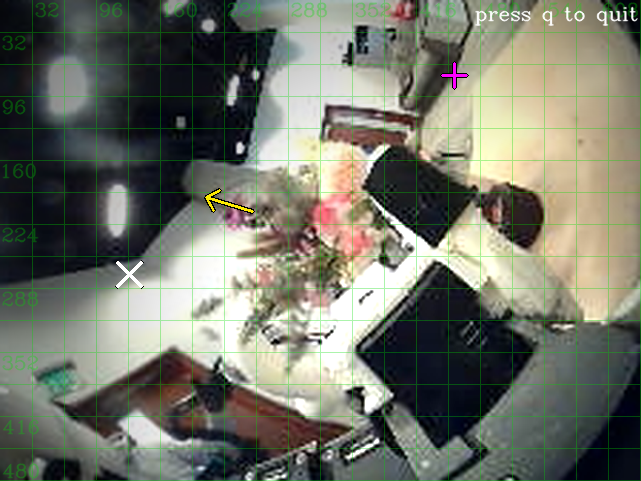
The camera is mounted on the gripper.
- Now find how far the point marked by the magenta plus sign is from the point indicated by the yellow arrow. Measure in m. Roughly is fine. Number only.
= 3.9
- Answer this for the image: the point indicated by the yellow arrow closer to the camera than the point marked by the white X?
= No.
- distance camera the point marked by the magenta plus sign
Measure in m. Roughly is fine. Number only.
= 2.0
